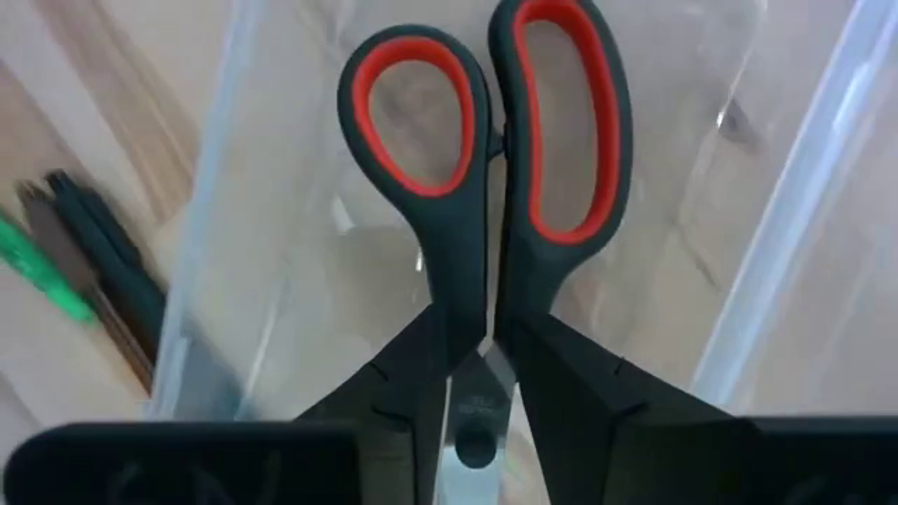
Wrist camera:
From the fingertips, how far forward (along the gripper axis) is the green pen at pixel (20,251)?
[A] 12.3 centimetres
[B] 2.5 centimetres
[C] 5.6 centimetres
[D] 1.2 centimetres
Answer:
C
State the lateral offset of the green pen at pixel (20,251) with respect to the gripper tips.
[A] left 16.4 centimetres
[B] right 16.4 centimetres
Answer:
A
